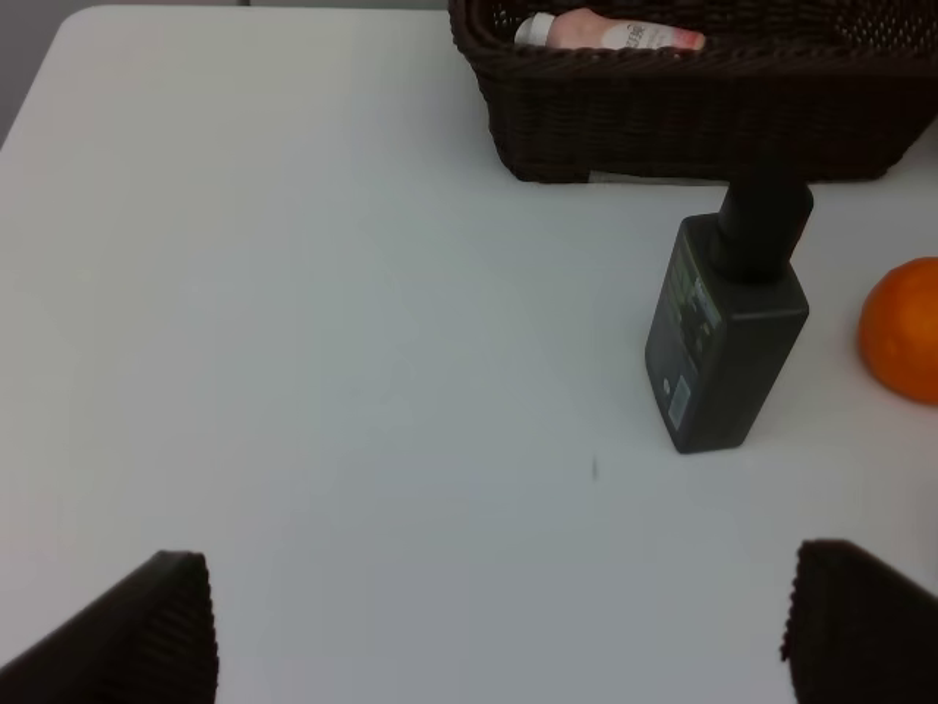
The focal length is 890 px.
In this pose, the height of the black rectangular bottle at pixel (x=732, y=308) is 14.3 centimetres.
